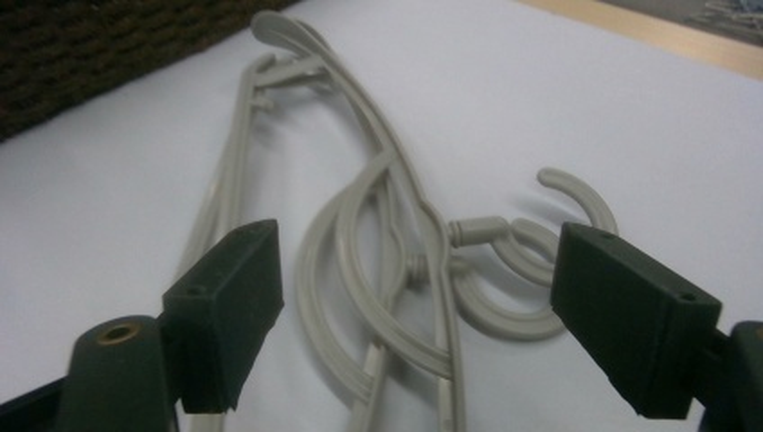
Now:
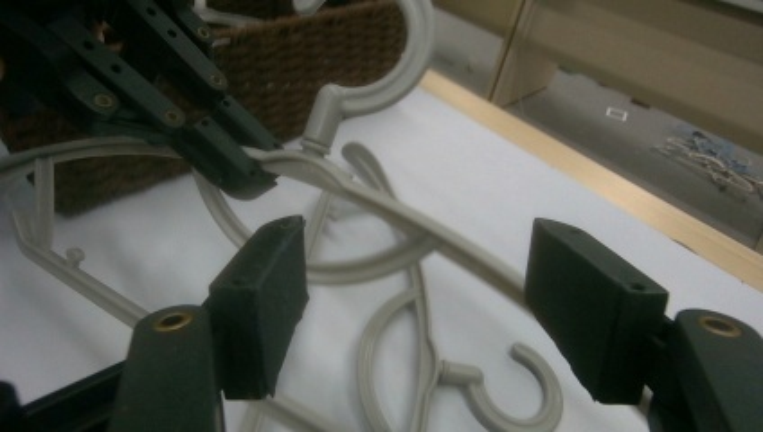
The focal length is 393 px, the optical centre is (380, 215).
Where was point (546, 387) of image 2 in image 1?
hidden
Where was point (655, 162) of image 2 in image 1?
hidden
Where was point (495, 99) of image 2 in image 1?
out of view
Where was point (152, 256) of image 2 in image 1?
[51, 190]
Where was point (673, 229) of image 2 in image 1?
[724, 62]
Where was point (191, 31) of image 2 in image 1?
moved
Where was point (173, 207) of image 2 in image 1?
[79, 133]
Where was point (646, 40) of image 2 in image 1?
out of view
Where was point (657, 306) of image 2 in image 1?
on the gripper
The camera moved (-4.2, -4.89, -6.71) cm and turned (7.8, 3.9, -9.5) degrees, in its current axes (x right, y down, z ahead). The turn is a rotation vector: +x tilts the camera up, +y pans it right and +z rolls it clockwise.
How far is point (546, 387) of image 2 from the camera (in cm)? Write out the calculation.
In image 1: hidden, so can't triangulate
Estimated depth ≈ 25.4 cm
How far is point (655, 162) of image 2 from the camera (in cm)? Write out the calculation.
In image 1: hidden, so can't triangulate
Estimated depth ≈ 166.7 cm
